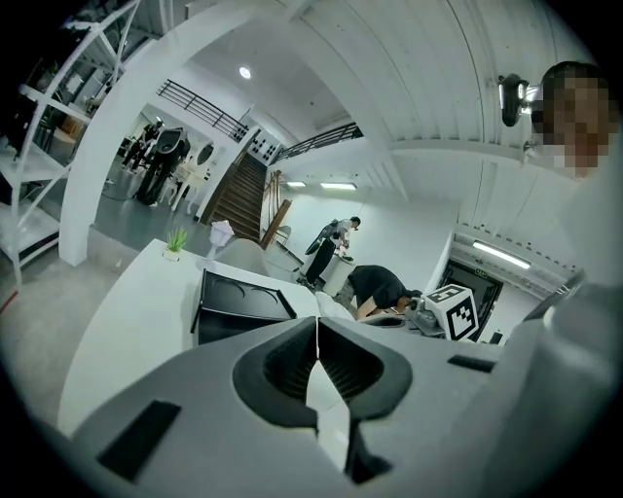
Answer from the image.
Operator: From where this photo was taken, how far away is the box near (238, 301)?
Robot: 0.31 meters.
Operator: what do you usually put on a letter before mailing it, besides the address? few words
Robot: a postage stamp
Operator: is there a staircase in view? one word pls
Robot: Yes
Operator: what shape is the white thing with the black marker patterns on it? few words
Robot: roughly a cube
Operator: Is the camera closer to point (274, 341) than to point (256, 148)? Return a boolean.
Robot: True
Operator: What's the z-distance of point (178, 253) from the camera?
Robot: 0.38 meters.
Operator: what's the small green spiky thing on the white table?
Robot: a small potted plant
